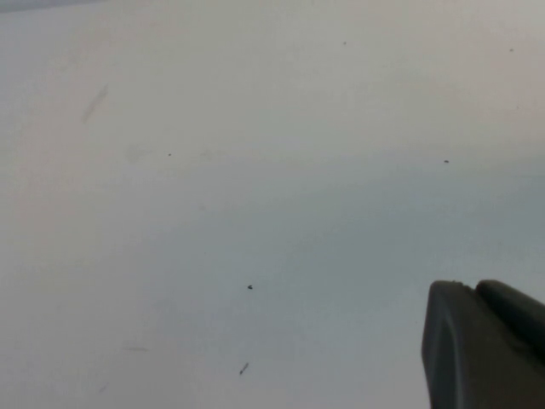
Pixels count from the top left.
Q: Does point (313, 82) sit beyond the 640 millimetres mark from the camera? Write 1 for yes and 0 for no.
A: 0
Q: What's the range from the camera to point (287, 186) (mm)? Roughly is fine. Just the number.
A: 370
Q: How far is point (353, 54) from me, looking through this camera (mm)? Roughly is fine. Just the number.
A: 503
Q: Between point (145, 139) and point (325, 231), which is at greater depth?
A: point (145, 139)
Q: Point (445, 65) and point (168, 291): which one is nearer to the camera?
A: point (168, 291)
